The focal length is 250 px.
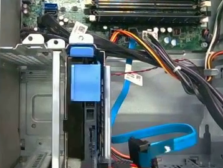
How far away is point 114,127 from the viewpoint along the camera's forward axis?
0.338 m

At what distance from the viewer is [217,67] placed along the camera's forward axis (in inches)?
12.08

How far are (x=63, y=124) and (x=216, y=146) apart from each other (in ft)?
0.745

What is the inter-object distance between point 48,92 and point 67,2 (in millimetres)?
121

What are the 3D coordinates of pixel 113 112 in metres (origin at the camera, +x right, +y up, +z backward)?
(0.001, -0.030, -0.267)

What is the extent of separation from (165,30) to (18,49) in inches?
8.17

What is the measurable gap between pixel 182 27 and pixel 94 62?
0.187 m

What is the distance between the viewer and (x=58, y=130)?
176mm

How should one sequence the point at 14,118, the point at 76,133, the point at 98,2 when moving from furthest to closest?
the point at 98,2
the point at 14,118
the point at 76,133

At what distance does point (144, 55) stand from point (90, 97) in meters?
0.120

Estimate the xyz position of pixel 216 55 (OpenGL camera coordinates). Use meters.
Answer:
(0.128, 0.036, -0.315)

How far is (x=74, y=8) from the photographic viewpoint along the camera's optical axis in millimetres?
312

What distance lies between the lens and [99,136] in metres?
0.186

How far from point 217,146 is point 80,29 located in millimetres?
227

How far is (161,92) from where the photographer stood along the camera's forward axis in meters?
0.348

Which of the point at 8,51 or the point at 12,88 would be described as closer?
the point at 8,51

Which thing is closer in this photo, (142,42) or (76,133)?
(76,133)

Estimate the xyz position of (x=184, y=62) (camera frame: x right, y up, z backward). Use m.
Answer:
(0.097, 0.029, -0.339)

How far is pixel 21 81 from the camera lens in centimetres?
32.0

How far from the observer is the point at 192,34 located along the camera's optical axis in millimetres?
335

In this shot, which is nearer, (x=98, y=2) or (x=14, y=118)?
(x=14, y=118)

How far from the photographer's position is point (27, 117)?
0.320 metres

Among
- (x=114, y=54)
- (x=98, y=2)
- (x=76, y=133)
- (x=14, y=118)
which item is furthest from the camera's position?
(x=98, y=2)
